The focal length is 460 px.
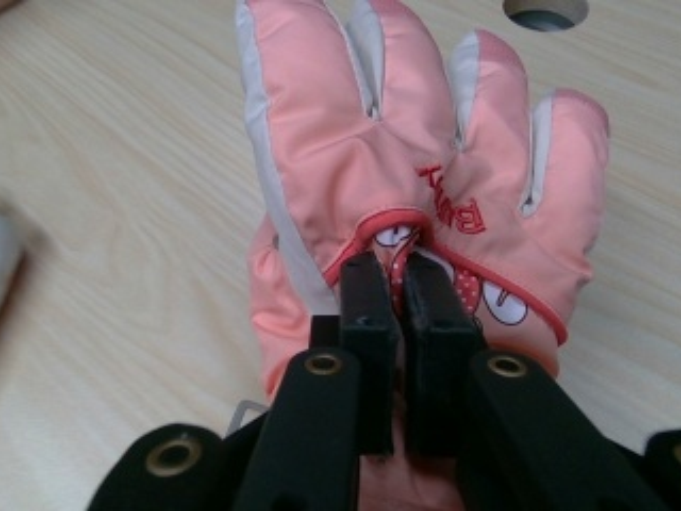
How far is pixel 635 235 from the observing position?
0.625ft

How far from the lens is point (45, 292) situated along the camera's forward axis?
0.212 meters

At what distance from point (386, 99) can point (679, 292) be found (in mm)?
143

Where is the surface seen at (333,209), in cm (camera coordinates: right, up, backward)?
(-0.2, 1.1, -10.8)

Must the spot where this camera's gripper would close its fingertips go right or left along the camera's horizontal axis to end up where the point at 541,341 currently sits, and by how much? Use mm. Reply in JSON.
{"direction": "right", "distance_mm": 35}

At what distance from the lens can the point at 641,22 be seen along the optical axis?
9.78 inches

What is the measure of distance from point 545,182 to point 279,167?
0.223ft

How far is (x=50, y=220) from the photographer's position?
23.2 centimetres

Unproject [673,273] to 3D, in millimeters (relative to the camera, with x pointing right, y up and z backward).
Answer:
(131, -7, -181)

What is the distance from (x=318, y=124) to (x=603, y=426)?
140 millimetres

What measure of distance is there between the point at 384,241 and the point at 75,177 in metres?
0.209

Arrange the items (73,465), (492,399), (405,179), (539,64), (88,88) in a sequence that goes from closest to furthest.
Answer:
1. (492,399)
2. (405,179)
3. (73,465)
4. (539,64)
5. (88,88)

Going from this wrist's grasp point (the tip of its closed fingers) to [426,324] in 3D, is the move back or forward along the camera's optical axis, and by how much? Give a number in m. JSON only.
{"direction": "back", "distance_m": 0.036}

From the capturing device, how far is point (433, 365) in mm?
76

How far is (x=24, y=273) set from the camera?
21.9 centimetres

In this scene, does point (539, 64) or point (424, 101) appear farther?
point (539, 64)

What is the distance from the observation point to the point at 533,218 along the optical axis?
11.5 centimetres

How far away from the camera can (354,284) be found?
0.089 metres

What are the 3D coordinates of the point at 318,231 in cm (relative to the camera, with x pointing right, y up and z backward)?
(-0.5, 0.6, -10.7)

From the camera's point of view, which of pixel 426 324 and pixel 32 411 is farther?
pixel 32 411

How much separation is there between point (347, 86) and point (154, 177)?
0.515ft

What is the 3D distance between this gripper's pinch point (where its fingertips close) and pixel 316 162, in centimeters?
3.4

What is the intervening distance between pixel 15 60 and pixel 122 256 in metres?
0.189

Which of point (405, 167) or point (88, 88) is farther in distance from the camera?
point (88, 88)

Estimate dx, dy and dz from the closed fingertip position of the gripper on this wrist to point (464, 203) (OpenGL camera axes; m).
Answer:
(0.022, 0.022, -0.004)

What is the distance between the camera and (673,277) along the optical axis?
7.08 inches

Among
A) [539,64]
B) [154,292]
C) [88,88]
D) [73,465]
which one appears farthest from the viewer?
[88,88]
